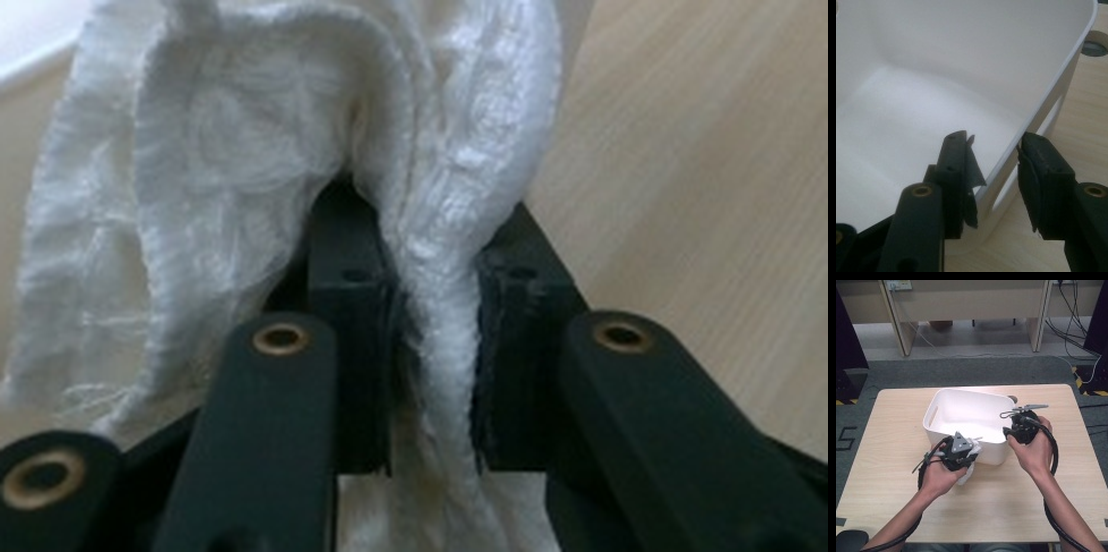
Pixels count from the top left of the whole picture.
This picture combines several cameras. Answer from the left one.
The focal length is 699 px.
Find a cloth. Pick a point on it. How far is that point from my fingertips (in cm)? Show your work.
Where the fingertips would meet: pixel (413, 223), depth ≈ 11.4 cm
Cloth: pixel (316, 161), depth ≈ 9.2 cm
Forward = object depth - fingertip depth = 9.2 - 11.4 = -2.2 cm
Right of the fingertips ≈ -1.5 cm
Down from the fingertips ≈ -0.9 cm
Straight-line distance = sqrt(forward^2 + right^2 + down^2) = sqrt((-2.2)^2 + (-1.5)^2 + (-0.9)^2) = 2.8 cm
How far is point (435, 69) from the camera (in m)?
0.09
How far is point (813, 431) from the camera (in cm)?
18.1
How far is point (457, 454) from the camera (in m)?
0.08
